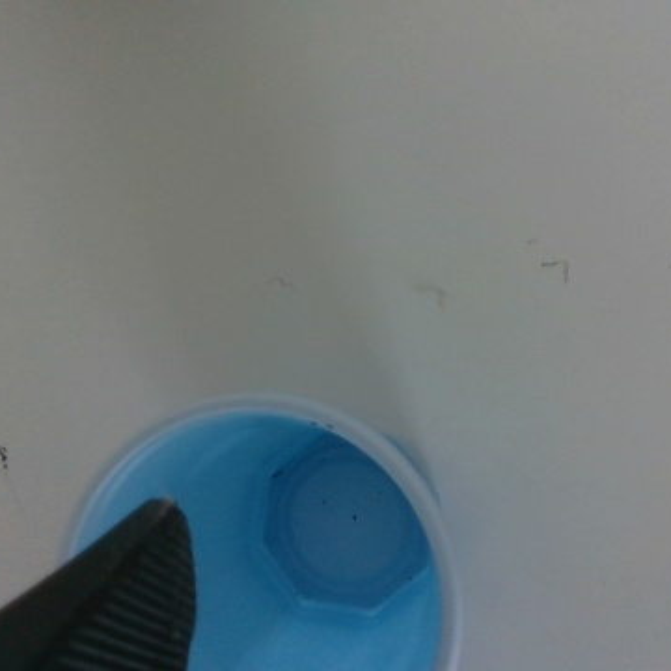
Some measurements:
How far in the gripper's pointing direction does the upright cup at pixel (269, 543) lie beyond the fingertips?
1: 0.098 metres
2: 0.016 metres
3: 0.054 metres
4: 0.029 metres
1: 0.098 metres
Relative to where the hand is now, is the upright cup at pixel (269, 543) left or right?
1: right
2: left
2: left
